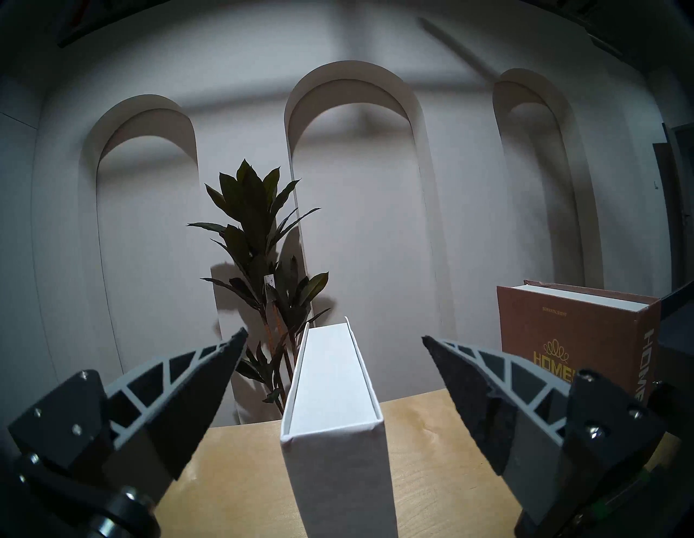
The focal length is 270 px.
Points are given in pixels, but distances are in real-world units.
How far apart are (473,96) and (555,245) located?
1206 mm

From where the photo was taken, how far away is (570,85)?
154.9cm

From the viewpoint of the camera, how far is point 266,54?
4.418 feet

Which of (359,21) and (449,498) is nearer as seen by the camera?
(449,498)

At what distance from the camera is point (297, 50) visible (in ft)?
4.471

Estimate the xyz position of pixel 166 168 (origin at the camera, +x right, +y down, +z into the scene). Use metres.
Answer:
(-1.051, -0.600, 1.476)

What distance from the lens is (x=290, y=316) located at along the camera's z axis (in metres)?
1.289

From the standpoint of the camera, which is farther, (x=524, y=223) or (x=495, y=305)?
(x=524, y=223)

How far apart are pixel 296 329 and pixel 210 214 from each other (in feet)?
2.494

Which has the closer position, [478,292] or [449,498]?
[449,498]

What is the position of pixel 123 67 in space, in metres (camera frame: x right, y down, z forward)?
(-1.350, -1.242, 1.251)

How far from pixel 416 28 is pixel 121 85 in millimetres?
1867

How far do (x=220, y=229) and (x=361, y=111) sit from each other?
115.3 centimetres

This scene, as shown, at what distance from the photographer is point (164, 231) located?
1.483 meters

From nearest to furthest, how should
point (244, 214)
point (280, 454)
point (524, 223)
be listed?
point (280, 454)
point (244, 214)
point (524, 223)

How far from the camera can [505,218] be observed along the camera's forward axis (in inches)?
58.88

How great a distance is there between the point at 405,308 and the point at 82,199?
2083 millimetres

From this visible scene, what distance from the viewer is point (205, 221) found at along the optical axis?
4.559 feet

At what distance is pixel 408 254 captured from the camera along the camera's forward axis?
64.48 inches

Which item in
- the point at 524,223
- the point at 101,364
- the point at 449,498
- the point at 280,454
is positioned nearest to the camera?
the point at 449,498

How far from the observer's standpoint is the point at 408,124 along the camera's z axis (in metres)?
1.622

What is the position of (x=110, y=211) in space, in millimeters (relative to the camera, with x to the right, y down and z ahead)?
(-1436, -348, 1447)

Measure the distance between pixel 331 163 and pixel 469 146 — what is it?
83.0cm
